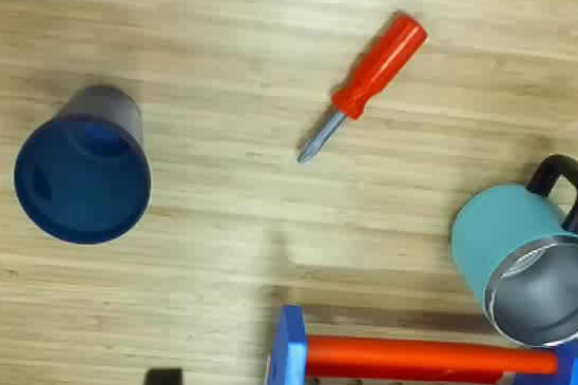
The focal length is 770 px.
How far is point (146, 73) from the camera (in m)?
0.588
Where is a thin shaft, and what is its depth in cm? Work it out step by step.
Location: (335, 117)
Endpoints: (299, 161), (340, 111)
Size in pixels = sqrt((340 - 299)**2 + (161 - 111)**2) = 65 px
Physical size ~ 5.1 cm
Depth = focal length * physical size / size in pixels = 770 * 5.1 / 65 = 60.4 cm
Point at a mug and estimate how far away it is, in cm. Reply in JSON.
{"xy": [528, 260], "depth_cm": 61.0}
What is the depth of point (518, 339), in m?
0.597
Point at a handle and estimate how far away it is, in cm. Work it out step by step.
Location: (392, 52)
Endpoints: (343, 111), (416, 21)
Size in pixels = sqrt((416 - 343)**2 + (111 - 21)**2) = 116 px
Physical size ~ 8.1 cm
Depth = focal length * physical size / size in pixels = 770 * 8.1 / 116 = 53.8 cm
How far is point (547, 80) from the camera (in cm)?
60.4
